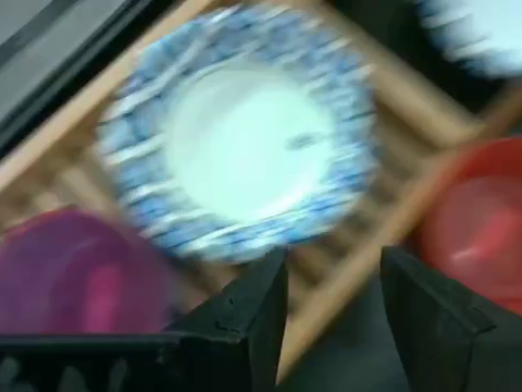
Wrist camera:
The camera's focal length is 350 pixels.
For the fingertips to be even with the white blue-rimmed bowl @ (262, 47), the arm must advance 18.2 centimetres.
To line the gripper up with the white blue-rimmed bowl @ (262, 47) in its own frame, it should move 4.0 centimetres to the left and 7.2 centimetres up.
